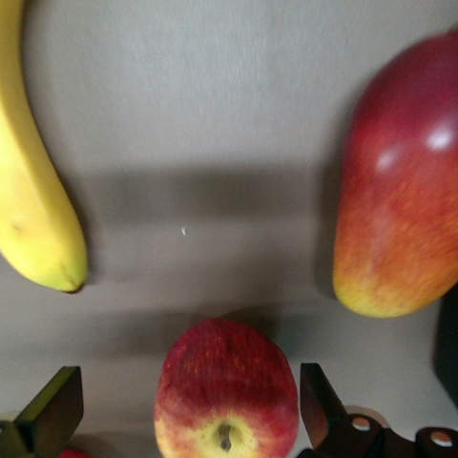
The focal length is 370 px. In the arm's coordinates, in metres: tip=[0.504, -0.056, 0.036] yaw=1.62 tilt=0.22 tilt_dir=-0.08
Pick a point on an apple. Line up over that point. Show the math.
Apple: at (225, 389)
Where the gripper would land: (193, 372)
Gap right in the image ≈ 0.015 m
Gap up in the image ≈ -0.001 m
Image right, in the arm's axes = (cos(yaw), sin(yaw)) = (cos(1.62), sin(1.62)) = (-0.049, 0.999)
Image up, in the arm's axes = (-sin(yaw), cos(yaw)) = (-0.999, -0.049)
Move = gap right · image right + gap up · image up = 0.015 · (-0.049, 0.999) + (-0.001) · (-0.999, -0.049) = (0.000, 0.015) m
Goal = tip + move = (0.504, -0.056) + (0.000, 0.015) = (0.504, -0.041) m
Length of the move = √(0.000² + 0.015²) = 0.015 m
Lined up before moving (within 0.02 m)? 0.015 < 0.02, so yes
